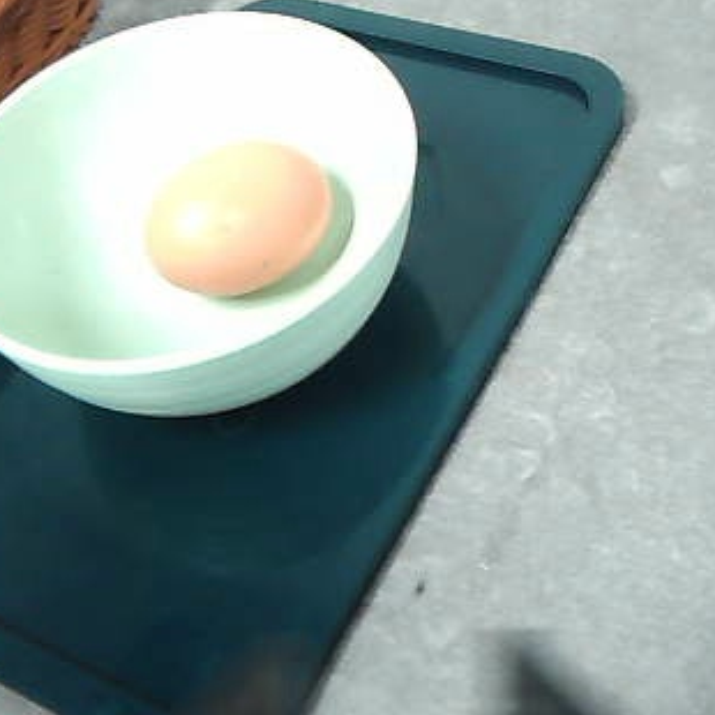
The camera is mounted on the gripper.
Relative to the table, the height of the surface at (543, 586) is 0.000 meters.
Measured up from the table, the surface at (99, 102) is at 0.051 meters.
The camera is 0.253 meters above the table.
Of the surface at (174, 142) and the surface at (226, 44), the surface at (174, 142) is lower.
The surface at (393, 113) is 0.060 meters above the table.
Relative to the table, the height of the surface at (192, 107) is 0.041 meters.
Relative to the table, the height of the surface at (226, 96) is 0.043 meters.
